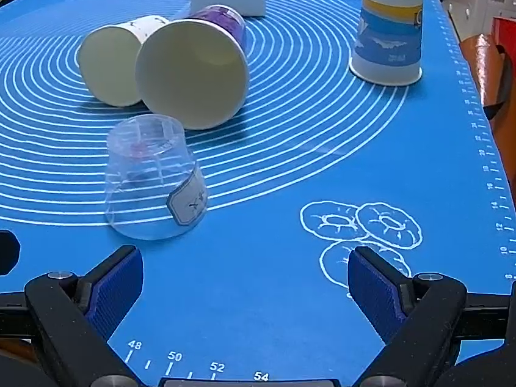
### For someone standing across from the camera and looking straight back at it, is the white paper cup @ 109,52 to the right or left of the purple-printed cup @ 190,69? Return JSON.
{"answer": "right"}

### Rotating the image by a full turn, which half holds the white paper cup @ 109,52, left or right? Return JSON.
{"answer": "left"}

